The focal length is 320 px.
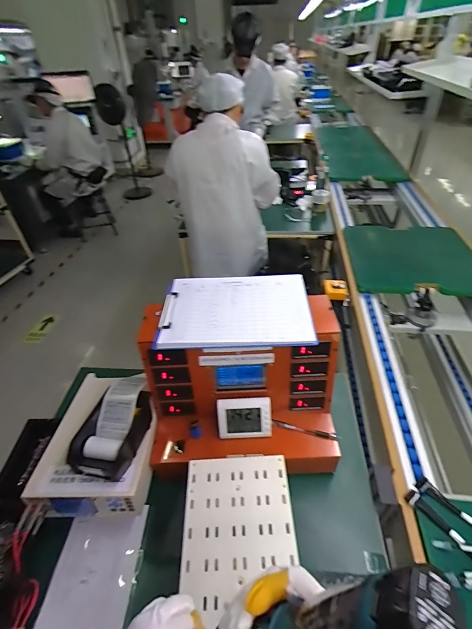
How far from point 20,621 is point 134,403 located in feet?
1.259

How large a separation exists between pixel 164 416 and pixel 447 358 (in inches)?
50.42

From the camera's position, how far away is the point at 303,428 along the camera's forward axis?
0.729 m

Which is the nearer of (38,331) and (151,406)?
(151,406)

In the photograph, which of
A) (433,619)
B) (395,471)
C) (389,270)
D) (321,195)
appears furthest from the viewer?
(321,195)

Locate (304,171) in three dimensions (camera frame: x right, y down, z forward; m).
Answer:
(0.410, -0.855, 1.939)

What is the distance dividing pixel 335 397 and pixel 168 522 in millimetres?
515

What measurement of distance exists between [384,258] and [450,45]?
137.8 centimetres

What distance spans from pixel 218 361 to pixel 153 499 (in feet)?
1.052

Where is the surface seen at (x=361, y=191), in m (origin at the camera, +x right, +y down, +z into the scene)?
(0.824, -0.805, 2.134)

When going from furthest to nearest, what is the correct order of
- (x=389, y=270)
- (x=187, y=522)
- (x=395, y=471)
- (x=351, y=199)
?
1. (x=351, y=199)
2. (x=389, y=270)
3. (x=395, y=471)
4. (x=187, y=522)

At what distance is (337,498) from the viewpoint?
76.9 centimetres

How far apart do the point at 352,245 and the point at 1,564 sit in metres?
1.508

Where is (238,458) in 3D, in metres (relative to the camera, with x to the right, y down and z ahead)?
(0.004, 0.270, 0.608)

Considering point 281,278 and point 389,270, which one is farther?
point 389,270

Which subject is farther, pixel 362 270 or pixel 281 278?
pixel 362 270

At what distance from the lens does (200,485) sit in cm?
56.8

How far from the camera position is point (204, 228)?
138.5 centimetres

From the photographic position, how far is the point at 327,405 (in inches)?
28.96

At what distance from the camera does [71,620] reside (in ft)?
1.857

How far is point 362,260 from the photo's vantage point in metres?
1.326

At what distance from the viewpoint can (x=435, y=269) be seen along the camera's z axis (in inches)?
48.81

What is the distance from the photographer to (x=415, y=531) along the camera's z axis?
24.07 inches
